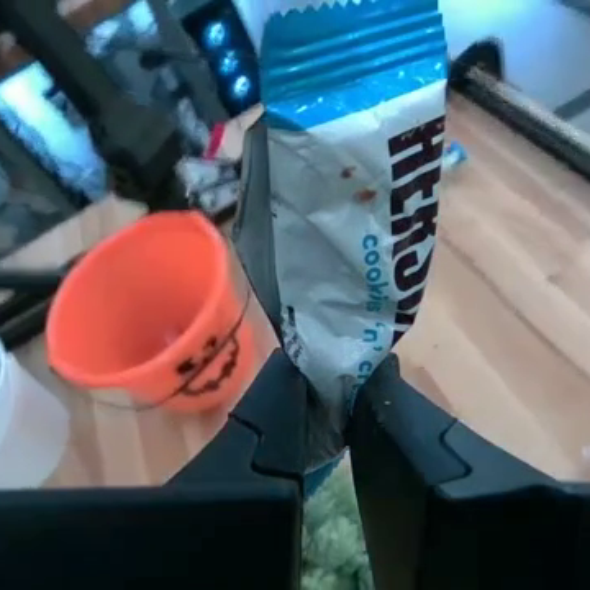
true width of the orange bucket at 149,336: 0.167 m
depth of the orange bucket at 149,336: 0.536 m
